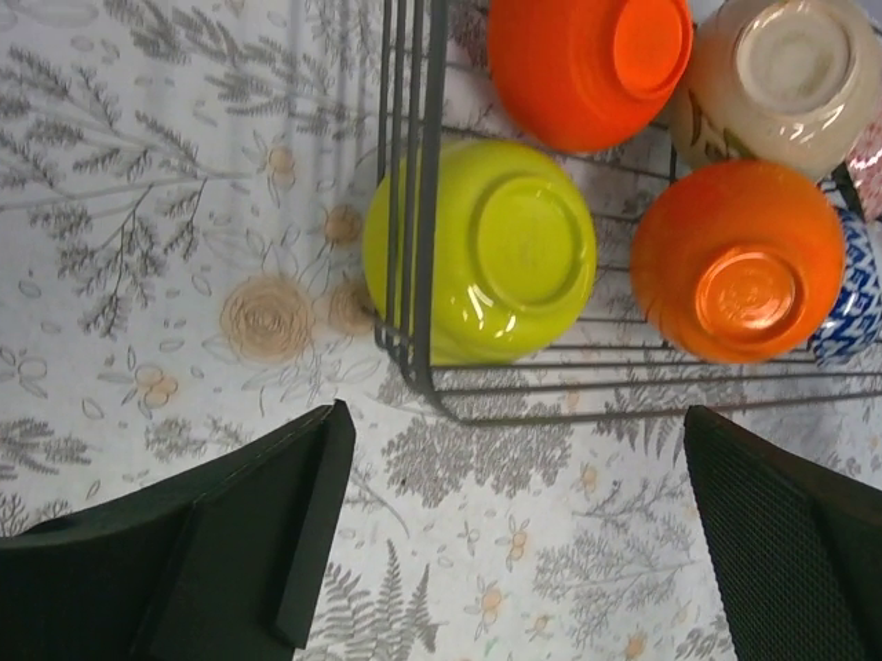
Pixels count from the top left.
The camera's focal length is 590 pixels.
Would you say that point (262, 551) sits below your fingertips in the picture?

Yes.

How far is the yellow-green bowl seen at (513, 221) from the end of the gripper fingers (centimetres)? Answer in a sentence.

From the end effector fingertips to the yellow-green bowl seen at (513, 221) it is 12 centimetres.

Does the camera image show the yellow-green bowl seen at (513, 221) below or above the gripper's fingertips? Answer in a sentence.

In the camera image, the yellow-green bowl seen at (513, 221) is above the gripper's fingertips.

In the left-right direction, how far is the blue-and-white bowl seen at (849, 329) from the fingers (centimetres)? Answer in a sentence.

The side-to-side move that centers the gripper on the blue-and-white bowl seen at (849, 329) is 20 centimetres to the right.

